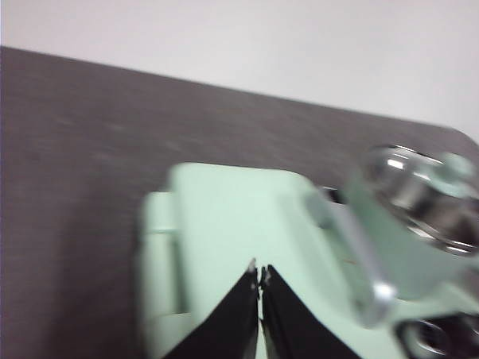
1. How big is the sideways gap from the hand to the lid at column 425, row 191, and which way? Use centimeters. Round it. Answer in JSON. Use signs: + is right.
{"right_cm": 17}
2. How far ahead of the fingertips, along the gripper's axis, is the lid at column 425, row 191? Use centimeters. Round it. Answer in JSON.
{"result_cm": 24}
